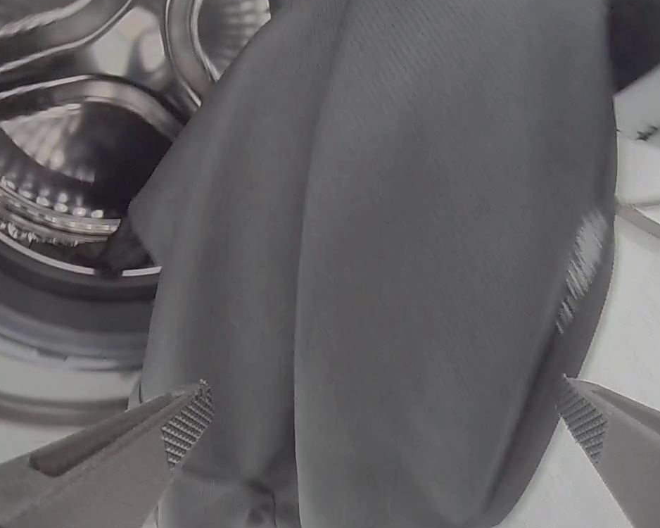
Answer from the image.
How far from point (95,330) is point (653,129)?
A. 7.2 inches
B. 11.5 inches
B. 11.5 inches
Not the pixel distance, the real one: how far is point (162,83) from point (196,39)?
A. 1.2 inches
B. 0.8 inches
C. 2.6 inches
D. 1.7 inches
C. 2.6 inches
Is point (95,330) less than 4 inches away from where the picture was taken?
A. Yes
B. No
B. No
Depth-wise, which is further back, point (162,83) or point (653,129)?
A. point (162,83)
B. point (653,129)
A. point (162,83)
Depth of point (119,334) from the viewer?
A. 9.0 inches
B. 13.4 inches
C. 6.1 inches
A. 9.0 inches
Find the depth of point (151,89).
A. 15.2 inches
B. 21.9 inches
A. 15.2 inches
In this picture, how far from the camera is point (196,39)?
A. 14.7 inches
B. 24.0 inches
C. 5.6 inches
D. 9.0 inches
A. 14.7 inches
